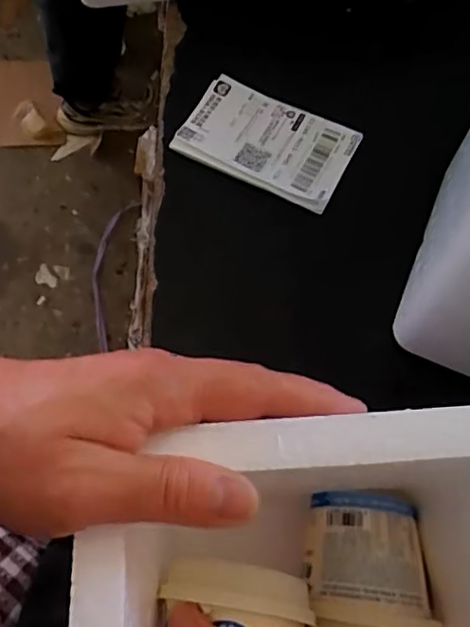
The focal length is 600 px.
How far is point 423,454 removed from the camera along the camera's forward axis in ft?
0.72

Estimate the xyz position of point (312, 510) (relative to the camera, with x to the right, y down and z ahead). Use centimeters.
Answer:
(3.9, 10.1, 33.2)

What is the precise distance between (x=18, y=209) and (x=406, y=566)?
1.23 m

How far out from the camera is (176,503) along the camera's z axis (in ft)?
0.67

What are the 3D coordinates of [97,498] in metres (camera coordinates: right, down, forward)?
(-0.044, 0.058, 0.196)

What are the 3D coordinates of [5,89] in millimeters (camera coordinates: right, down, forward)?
(-575, -559, 1424)

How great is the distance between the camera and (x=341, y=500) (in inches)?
12.69

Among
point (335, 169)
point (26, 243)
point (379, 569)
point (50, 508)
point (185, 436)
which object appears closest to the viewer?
point (50, 508)

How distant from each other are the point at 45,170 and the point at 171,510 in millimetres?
1312

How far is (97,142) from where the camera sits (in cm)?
140.0

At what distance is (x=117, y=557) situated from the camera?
0.21m

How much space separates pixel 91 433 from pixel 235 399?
5.2 cm

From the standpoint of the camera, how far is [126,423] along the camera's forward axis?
0.21 m

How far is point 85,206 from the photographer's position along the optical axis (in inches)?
53.38

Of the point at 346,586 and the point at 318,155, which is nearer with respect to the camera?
the point at 346,586

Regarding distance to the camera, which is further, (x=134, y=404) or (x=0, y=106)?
(x=0, y=106)

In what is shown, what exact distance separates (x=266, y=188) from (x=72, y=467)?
310 millimetres

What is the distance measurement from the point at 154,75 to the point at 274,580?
1.42 metres

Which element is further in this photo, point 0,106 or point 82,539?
point 0,106

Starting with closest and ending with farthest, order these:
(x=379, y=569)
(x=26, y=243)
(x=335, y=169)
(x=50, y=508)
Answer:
(x=50, y=508) < (x=379, y=569) < (x=335, y=169) < (x=26, y=243)

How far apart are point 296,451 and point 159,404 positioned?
51mm

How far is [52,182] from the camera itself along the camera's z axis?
4.436 feet

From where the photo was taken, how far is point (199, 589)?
271mm
